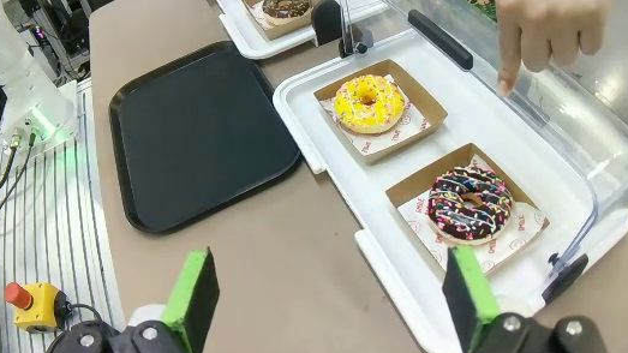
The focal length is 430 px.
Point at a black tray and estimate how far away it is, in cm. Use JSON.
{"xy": [198, 132], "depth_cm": 63.8}
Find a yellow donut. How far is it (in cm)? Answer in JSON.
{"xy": [368, 102], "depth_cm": 58.5}
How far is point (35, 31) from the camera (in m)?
2.111
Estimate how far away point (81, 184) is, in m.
0.802
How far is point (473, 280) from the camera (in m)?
0.110
